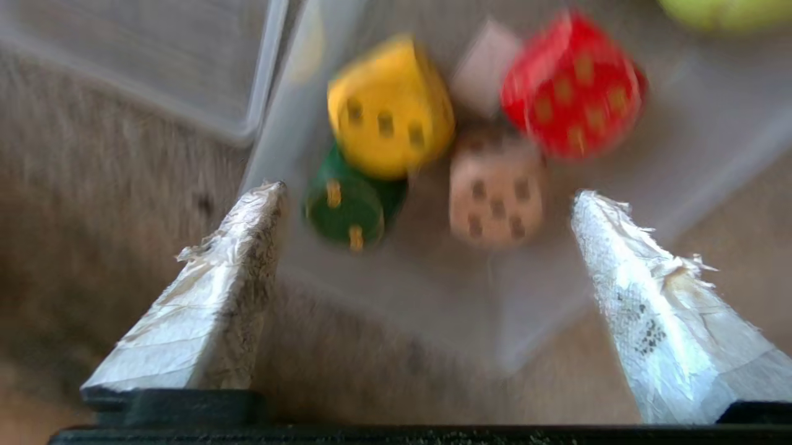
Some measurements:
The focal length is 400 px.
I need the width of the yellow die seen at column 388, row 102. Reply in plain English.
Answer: Probably around 0.054 m.
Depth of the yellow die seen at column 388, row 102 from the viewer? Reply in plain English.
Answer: It's 0.172 m away.
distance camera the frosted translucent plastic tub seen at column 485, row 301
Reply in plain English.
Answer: 0.302 m or so.
